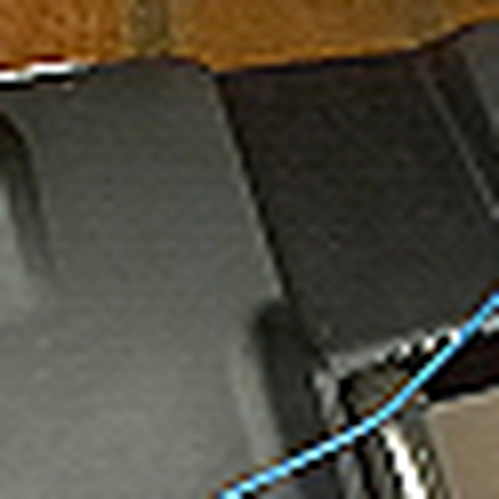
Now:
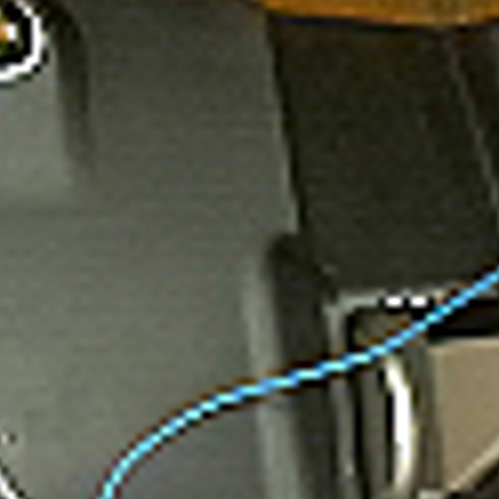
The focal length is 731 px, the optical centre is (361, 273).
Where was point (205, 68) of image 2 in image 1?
[157, 147]
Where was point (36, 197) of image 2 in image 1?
out of view
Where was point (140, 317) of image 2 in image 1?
[126, 425]
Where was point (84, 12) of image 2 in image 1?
[24, 115]
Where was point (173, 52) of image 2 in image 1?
[121, 138]
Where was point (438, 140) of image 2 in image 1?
[425, 168]
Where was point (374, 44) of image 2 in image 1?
[340, 82]
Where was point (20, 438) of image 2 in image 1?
out of view
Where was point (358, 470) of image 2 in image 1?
out of view
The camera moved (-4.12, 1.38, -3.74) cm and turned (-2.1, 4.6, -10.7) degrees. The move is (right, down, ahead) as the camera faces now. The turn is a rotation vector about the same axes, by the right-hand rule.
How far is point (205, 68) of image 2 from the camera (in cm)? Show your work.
Same point in image 1: (157, 147)
Lens distortion: small
With the camera's turn undone = (157, 147) rotated by (2.1, -4.6, 10.7) degrees = (121, 73)
Parallax in x = 121 - 205 = -84 px
Pixels from centre = 121 - 361 = -240 px
Depth = (focal length * move right - pixels from centre * move ahead) / parallax = (731 * (-4.12) - (-240) * (-3.74)) / (-84) = (-3011.72 - 897.6) / (-84) = -3909.32 / (-84) = 46.5 cm
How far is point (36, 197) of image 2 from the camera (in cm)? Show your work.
Same point in image 1: out of view, so can't triangulate
Depth ~ 40.8 cm
